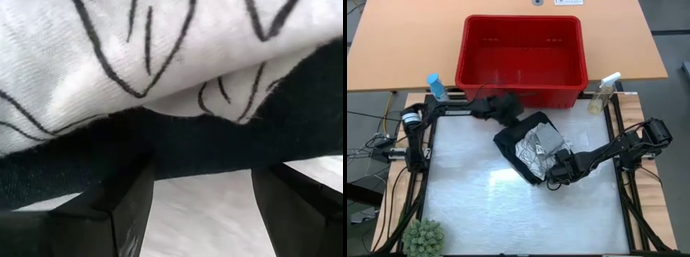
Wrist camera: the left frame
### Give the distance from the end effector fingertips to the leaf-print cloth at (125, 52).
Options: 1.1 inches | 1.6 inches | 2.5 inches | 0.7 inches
2.5 inches

